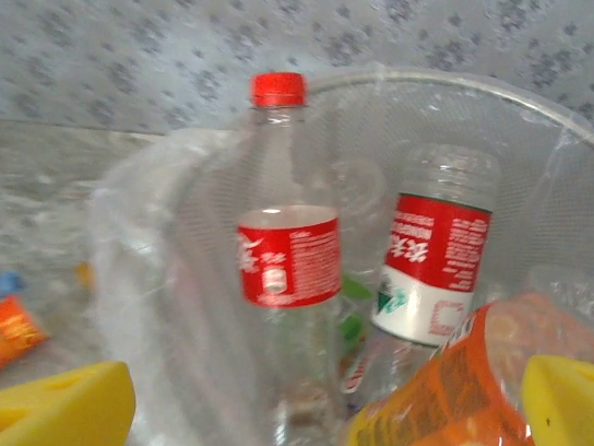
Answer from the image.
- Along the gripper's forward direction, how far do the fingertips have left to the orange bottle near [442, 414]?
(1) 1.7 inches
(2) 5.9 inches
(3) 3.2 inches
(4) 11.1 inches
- 1
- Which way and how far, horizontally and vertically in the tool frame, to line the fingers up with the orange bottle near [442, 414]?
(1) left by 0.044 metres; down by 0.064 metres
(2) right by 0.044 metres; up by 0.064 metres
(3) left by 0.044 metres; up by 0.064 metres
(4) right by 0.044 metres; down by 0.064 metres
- 4
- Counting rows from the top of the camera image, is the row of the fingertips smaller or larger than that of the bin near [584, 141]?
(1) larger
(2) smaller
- 1
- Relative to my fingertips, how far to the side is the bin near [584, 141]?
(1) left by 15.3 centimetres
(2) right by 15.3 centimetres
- 2
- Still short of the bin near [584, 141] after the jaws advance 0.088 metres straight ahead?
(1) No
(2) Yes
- 2
